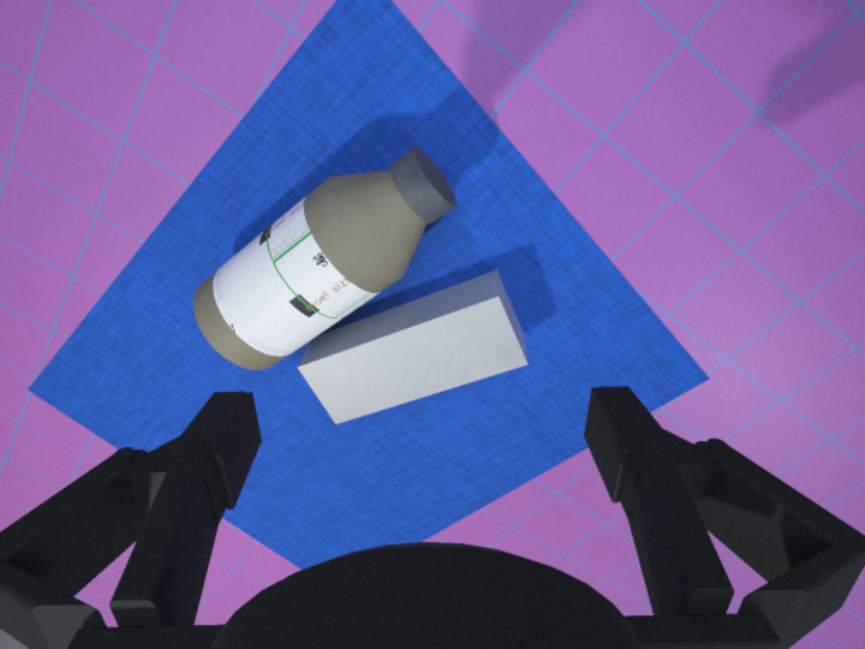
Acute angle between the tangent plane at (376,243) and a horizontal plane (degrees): 31
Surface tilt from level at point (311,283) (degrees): 0
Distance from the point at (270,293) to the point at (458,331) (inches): 3.5
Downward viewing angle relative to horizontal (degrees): 59
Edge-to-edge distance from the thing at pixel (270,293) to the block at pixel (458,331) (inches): 0.3
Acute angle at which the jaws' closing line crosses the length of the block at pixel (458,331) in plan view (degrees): 24
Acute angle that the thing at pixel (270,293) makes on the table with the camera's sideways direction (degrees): 38
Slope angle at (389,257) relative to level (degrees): 43
